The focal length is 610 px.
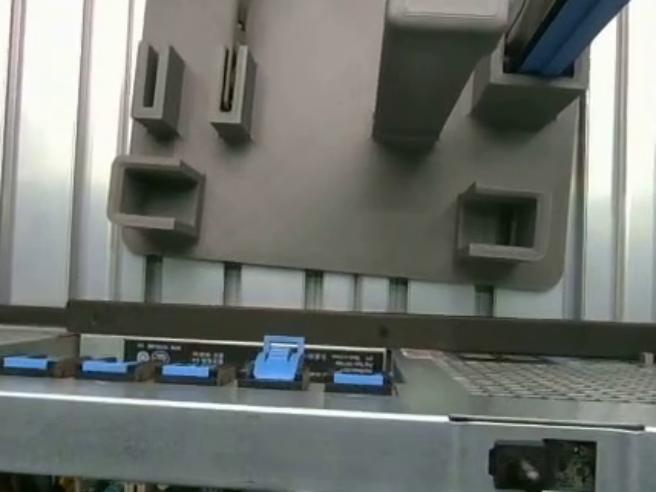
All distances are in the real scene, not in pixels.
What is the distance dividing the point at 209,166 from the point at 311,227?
5.9 cm

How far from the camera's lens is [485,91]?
26.7cm

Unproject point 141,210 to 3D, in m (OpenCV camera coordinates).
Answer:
(-0.087, -0.016, 0.278)

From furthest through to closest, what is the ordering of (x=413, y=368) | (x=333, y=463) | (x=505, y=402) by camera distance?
(x=413, y=368), (x=505, y=402), (x=333, y=463)

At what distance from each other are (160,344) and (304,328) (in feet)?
0.22

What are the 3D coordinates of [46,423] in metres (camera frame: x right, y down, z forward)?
(-0.059, 0.037, 0.121)

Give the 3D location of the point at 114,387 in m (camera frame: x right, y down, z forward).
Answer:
(-0.049, 0.032, 0.135)

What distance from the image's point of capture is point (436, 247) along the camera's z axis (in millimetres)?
287

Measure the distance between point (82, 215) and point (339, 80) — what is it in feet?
0.47

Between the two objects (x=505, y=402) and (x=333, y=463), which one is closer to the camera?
(x=333, y=463)

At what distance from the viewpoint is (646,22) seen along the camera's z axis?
0.30 metres

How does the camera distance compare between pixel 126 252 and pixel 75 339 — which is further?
pixel 126 252

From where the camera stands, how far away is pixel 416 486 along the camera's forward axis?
116mm

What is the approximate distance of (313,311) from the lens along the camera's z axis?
0.28 m

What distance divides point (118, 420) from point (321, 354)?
15.6 cm

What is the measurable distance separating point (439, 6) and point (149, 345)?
7.60 inches

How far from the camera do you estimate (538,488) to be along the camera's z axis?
11.0 centimetres

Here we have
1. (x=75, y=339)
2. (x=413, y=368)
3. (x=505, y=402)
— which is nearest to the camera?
(x=505, y=402)

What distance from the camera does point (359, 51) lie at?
0.30m

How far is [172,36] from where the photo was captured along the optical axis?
30.1cm

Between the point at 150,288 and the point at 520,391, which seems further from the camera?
the point at 150,288

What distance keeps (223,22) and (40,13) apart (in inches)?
3.88

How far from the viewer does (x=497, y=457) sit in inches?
4.55
